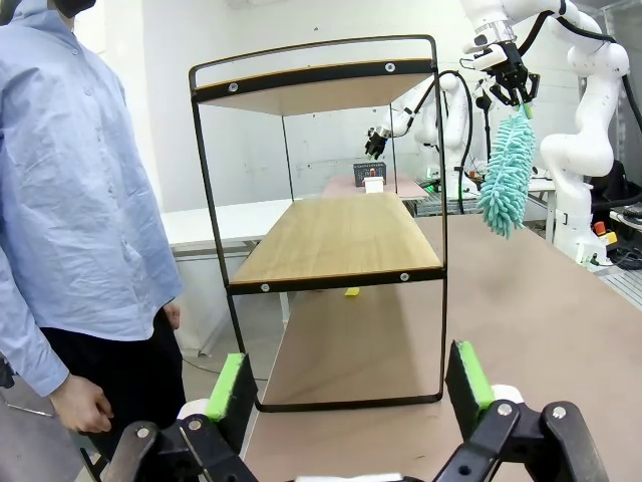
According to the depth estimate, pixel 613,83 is 673 millimeters from the camera.
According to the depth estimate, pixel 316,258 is 365 millimeters from the camera.
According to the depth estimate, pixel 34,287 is 371 millimeters from the camera.
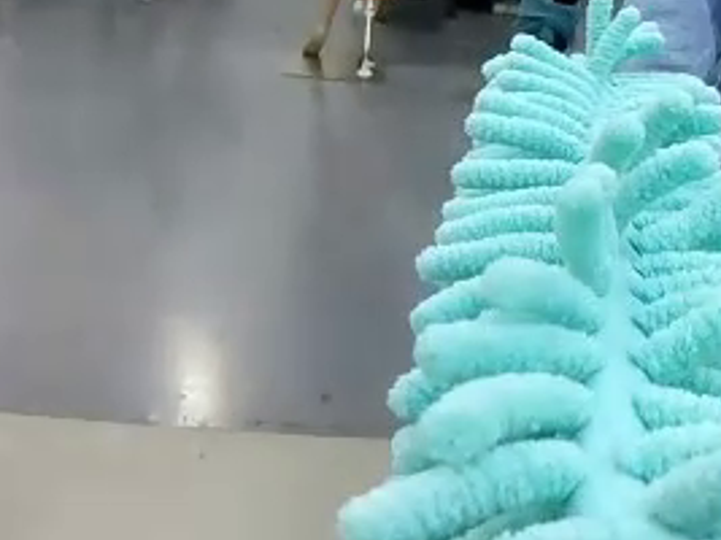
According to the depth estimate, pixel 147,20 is 4411 millimeters from the camera.
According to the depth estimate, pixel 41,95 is 3569 millimeters from the camera.
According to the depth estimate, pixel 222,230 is 2775 millimeters from the camera.
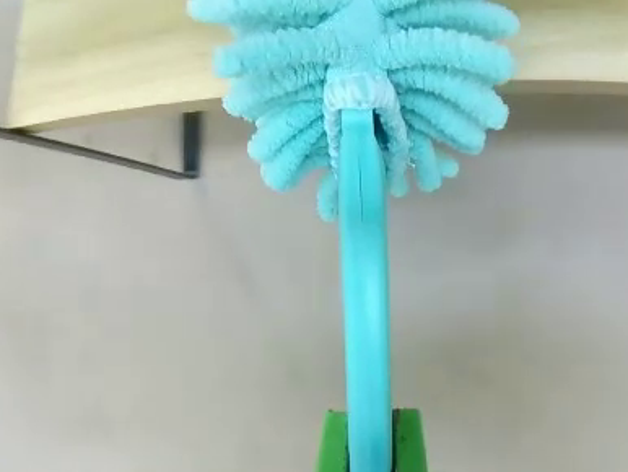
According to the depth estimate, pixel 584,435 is 296 millimeters from the camera.
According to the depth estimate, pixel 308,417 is 361 millimeters from the camera.
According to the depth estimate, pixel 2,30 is 476 millimeters from the camera.
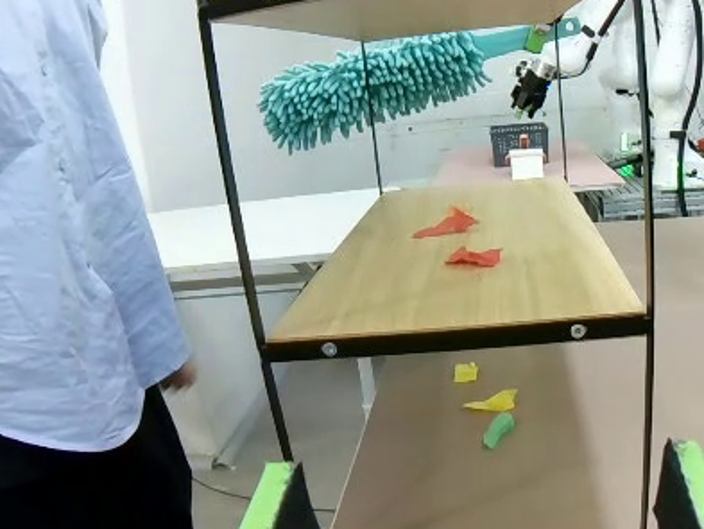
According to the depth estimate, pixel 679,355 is 559 millimeters from the camera.
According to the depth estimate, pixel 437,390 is 599 millimeters from the camera.
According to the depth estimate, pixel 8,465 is 455 millimeters from the camera.
